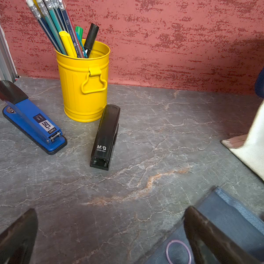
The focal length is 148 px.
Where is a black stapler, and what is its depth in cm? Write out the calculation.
Position in the image: (105, 137)
Endpoints: (98, 168), (114, 104)
Apparent size = sqrt((114 - 98)^2 + (168 - 104)^2) = 66 px
True size: about 10.3 cm
Distance from the camera = focal length * true size / apparent size = 148 * 10.3 / 66 = 23.1 cm
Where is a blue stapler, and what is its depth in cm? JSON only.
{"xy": [31, 118], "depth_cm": 22.6}
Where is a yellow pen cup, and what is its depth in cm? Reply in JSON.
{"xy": [84, 87], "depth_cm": 24.5}
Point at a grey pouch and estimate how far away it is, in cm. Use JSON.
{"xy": [232, 219], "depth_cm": 19.2}
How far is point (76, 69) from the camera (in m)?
0.23
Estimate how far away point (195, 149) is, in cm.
27.0
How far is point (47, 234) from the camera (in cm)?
16.4
